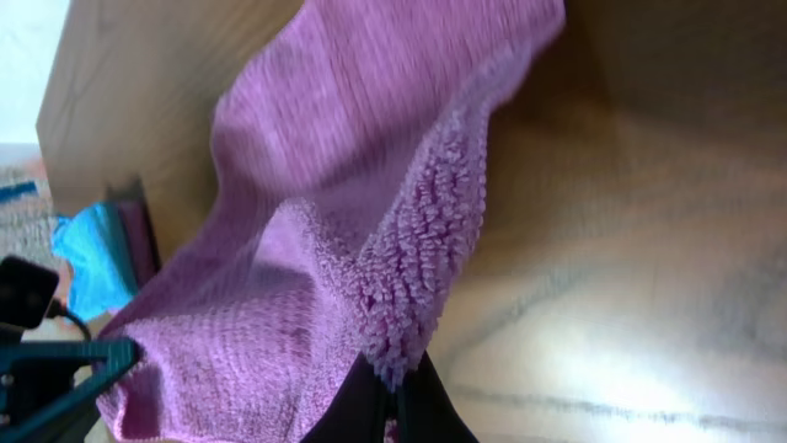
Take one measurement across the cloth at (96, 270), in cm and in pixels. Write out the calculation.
True size ≈ 12.1 cm
Edge pixels: (79, 212), (108, 310)
Apparent size = sqrt((108 - 79)^2 + (310 - 212)^2) = 102 px
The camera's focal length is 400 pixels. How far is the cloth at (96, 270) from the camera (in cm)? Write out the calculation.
Distance = focal length * true size / apparent size = 400 * 12.1 / 102 = 47.5 cm
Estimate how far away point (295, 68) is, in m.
0.26
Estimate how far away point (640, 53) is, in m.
0.15
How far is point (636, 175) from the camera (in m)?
0.15
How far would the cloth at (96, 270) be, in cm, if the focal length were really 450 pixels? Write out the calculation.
Distance = focal length * true size / apparent size = 450 * 12.1 / 102 = 53.4 cm
